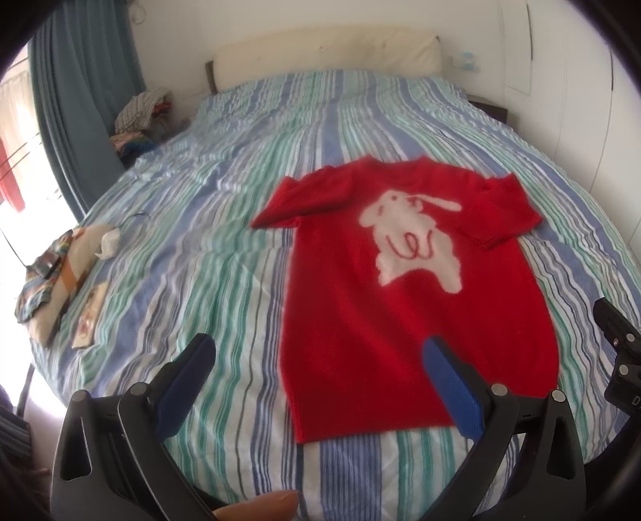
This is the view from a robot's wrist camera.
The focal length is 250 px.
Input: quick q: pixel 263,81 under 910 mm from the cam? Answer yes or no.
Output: no
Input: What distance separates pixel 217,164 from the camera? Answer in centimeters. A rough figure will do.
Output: 66 cm
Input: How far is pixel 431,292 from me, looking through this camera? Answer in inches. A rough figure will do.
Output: 11 in
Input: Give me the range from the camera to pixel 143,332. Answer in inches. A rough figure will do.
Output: 11 in
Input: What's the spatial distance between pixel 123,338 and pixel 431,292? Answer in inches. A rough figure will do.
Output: 17 in
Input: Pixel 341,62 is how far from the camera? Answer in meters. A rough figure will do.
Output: 1.19 m
